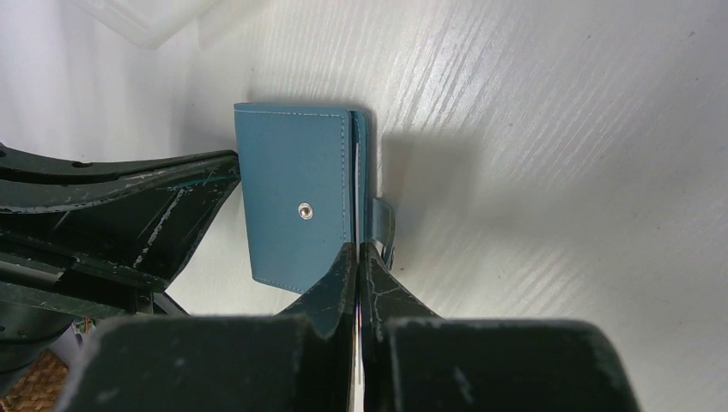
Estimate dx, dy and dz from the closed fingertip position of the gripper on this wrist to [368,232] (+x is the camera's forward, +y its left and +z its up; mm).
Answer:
(33, -5, 5)

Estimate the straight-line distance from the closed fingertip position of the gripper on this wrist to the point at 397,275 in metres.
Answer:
0.050

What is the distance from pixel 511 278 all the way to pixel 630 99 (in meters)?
0.081

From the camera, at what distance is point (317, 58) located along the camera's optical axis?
0.176 meters

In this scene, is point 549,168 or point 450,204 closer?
point 549,168

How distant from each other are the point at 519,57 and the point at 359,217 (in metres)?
0.094

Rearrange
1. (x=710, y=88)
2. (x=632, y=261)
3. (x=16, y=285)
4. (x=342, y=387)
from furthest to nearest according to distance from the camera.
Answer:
(x=16, y=285) → (x=632, y=261) → (x=710, y=88) → (x=342, y=387)

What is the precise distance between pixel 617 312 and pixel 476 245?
58 millimetres

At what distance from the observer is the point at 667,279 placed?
0.130 metres

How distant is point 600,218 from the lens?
135mm

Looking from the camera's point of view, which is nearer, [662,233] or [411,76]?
[662,233]

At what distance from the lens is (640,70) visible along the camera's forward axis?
11.6cm

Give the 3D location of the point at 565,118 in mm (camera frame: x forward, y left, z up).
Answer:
(131, -72, 32)

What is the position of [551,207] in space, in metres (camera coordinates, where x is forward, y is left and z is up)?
(0.143, -0.073, 0.000)

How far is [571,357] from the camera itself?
0.032 m

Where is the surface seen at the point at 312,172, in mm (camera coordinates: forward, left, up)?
(178, 24, 16)

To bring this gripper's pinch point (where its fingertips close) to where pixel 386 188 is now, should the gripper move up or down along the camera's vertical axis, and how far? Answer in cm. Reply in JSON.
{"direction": "up", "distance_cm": 2.6}

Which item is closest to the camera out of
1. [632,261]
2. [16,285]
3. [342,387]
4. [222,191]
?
[342,387]

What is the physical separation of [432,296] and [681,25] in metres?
0.137

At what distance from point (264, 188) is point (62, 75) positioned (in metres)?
0.247

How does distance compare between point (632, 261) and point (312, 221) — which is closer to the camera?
point (632, 261)

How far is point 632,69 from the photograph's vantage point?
0.385ft

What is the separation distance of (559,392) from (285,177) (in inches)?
6.67

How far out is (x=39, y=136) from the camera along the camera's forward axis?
36.8cm

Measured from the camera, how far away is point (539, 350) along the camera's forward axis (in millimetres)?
32

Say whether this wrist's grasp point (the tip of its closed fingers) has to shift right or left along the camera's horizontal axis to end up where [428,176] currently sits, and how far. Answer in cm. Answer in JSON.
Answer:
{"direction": "right", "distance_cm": 3.1}

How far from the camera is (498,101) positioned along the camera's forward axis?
0.141m
